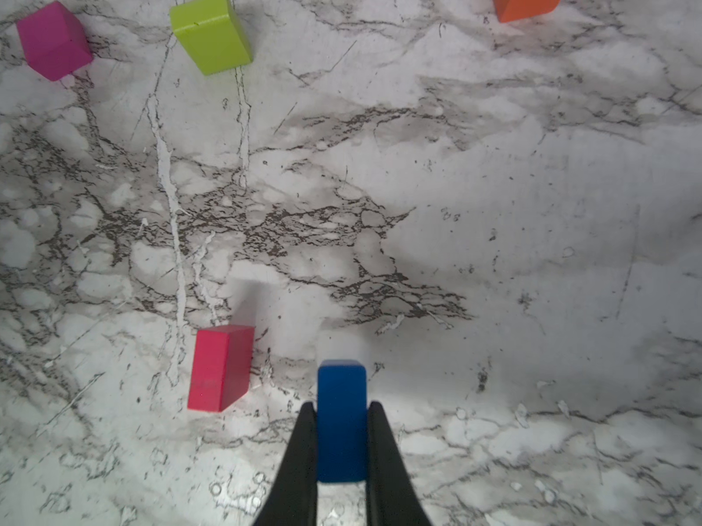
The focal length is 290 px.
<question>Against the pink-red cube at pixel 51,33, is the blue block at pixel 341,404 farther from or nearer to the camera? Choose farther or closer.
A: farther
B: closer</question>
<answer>B: closer</answer>
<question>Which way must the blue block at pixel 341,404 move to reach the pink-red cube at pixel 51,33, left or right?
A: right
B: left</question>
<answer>B: left</answer>
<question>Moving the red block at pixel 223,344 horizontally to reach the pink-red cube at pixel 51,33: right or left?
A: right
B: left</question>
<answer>B: left</answer>
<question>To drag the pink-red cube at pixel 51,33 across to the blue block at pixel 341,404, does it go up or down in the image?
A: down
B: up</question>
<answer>A: down</answer>
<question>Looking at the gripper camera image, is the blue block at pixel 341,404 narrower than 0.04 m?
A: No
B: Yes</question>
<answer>B: Yes</answer>
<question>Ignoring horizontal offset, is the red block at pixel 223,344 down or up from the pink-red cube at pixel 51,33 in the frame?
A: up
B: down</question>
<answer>B: down</answer>
